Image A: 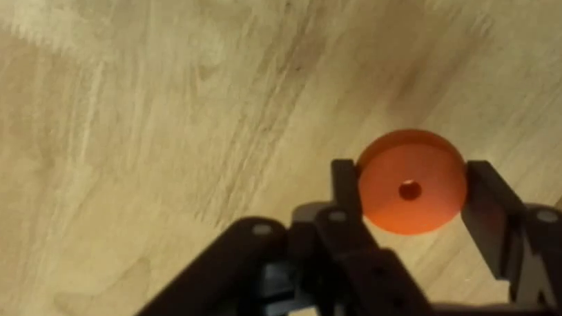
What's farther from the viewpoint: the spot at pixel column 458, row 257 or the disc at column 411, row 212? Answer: The spot at pixel column 458, row 257
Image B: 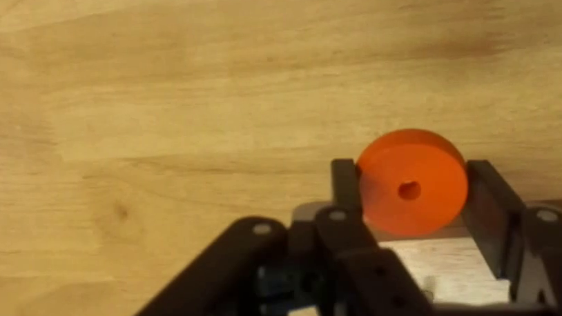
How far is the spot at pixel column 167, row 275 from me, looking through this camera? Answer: 30.0 cm
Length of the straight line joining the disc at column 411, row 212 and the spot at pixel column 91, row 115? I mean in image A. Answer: 13.5 cm
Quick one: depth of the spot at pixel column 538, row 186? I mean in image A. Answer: 20.3 cm
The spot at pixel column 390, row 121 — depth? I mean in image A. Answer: 19.7 cm
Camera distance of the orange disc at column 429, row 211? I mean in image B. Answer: 15.9 cm
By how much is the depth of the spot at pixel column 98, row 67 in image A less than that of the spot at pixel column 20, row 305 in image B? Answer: 16.5 cm
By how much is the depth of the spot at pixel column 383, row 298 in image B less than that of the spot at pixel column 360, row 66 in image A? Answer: 9.8 cm
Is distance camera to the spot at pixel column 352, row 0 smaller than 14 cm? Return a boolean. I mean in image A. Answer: False
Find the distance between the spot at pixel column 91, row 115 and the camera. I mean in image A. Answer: 21.4 cm
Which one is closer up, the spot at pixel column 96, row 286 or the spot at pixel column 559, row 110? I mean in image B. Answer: The spot at pixel column 559, row 110
